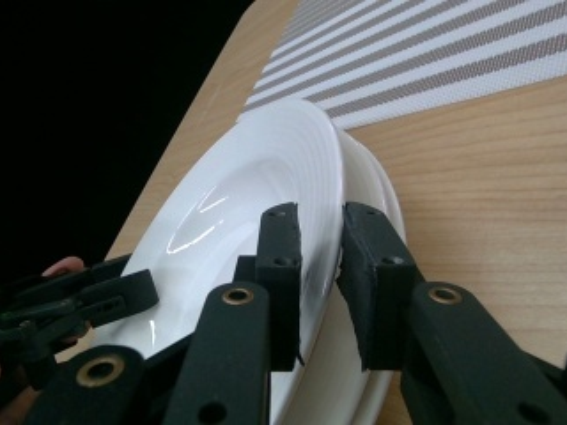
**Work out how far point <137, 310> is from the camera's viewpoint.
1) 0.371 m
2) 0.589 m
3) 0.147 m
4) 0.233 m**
4)

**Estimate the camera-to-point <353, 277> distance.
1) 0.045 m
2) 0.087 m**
2)

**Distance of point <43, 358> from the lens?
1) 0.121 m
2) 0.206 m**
2)

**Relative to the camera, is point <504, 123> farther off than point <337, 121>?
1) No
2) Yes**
1)

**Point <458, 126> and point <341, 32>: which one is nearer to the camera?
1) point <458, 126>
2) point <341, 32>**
1)

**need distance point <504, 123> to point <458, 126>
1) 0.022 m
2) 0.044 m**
1)

